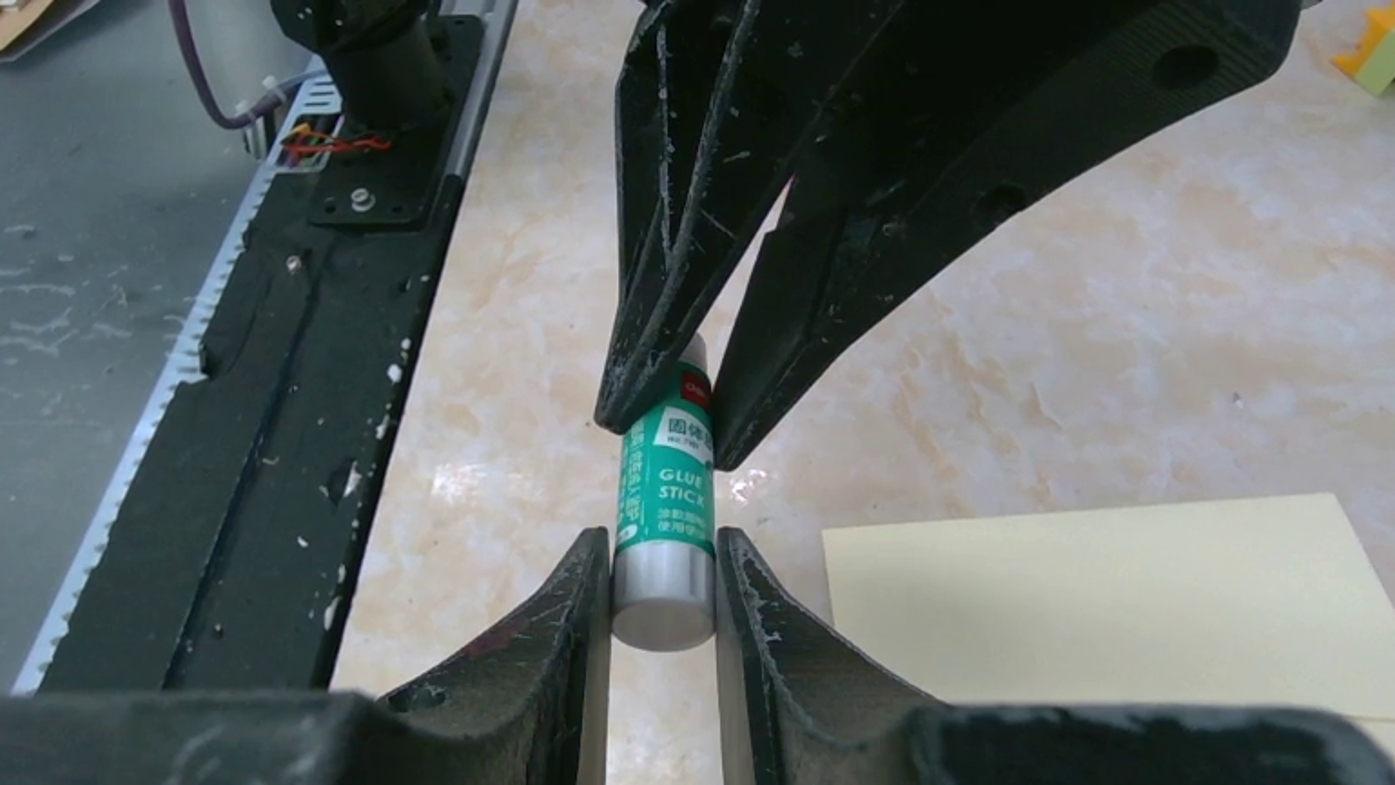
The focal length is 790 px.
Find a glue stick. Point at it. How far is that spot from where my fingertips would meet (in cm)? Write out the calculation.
Where the fingertips would meet: pixel (668, 549), depth ≈ 14.9 cm
Glue stick: pixel (664, 553), depth ≈ 13.6 cm
Ahead = object depth - fingertip depth = 13.6 - 14.9 = -1.3 cm
Right of the fingertips ≈ 0.0 cm
Down from the fingertips ≈ -0.1 cm
Total distance = √(ahead² + right² + down²) = √((-1.3)² + 0.0² + (-0.1)²) = 1.3 cm
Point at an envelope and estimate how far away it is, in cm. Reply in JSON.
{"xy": [1210, 602], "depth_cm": 31.4}
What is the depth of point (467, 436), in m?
0.38
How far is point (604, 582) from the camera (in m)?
0.13
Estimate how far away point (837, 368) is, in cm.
38.4
